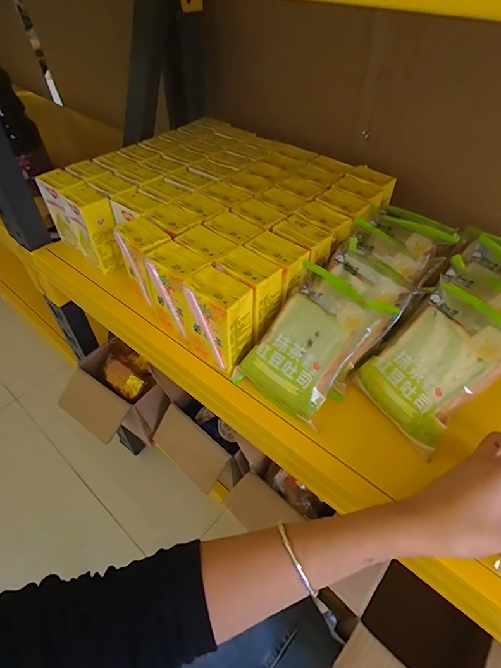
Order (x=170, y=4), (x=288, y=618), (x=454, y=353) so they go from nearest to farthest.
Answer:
(x=454, y=353)
(x=288, y=618)
(x=170, y=4)

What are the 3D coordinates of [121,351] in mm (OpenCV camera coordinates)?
(-256, 34, 722)

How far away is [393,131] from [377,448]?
0.487 metres

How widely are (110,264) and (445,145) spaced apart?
53.8cm

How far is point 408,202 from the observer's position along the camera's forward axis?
2.086 feet

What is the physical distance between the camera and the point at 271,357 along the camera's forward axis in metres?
0.373

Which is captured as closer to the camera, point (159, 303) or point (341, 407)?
point (341, 407)

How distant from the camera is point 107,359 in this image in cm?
68.8

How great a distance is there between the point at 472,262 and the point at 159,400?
20.13 inches

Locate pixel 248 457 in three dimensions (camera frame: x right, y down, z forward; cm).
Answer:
(-0.3, 18.6, 55.0)

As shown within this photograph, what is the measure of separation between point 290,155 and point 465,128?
10.18 inches

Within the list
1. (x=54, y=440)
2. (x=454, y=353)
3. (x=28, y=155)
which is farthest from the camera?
(x=54, y=440)

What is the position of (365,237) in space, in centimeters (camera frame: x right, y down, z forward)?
(14.5, -12.2, 45.9)

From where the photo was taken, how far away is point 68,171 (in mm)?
513

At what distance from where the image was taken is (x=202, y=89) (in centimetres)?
69.5

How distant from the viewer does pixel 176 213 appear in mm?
456

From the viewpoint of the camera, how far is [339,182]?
0.518m

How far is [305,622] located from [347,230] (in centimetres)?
52.0

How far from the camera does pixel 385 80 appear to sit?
0.525 m

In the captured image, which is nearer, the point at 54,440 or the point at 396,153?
the point at 396,153

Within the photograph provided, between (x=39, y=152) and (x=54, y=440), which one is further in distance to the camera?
(x=54, y=440)

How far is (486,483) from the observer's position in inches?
10.79

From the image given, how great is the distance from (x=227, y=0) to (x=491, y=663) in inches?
38.20
